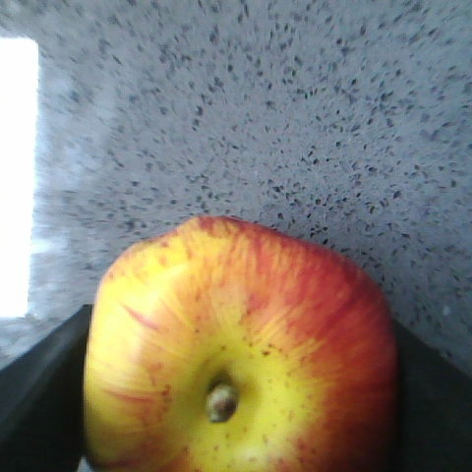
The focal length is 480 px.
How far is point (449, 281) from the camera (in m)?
0.171
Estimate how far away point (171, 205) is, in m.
0.174
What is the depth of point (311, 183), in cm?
17.2
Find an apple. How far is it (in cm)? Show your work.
Location: (241, 356)
Endpoints: (88, 344), (394, 344)
Size in pixels = 394 - 88 = 306 px
Actual size ≈ 5.9 cm
Depth = focal length * actual size / size in pixels = 480 * 5.9 / 306 = 9.3 cm
